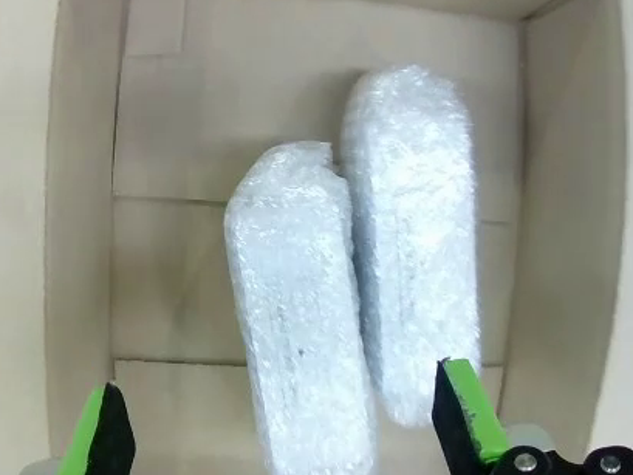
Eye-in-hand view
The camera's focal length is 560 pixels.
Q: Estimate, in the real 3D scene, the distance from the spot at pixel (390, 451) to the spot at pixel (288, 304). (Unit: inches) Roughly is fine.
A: 6in.
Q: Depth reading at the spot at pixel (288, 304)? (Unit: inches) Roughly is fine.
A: 10in.
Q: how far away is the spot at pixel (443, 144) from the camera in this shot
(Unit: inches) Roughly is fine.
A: 10in.
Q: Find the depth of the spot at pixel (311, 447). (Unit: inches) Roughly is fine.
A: 10in.
